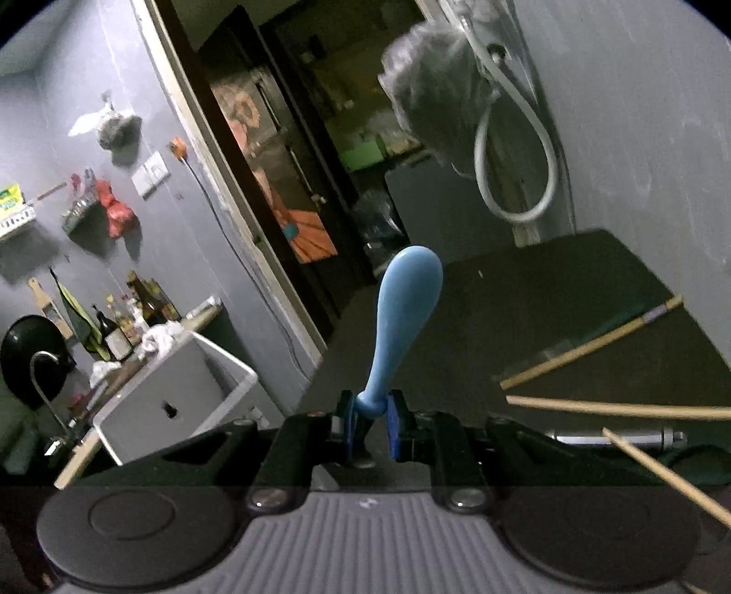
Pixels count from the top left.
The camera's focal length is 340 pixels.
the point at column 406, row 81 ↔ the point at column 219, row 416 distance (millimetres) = 565
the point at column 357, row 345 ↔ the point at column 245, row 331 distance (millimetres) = 764
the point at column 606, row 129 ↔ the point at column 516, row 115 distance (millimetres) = 283
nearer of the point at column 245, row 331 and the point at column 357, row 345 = point at column 357, row 345
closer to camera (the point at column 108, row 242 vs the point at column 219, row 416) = point at column 219, row 416
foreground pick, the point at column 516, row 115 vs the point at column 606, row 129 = point at column 606, row 129
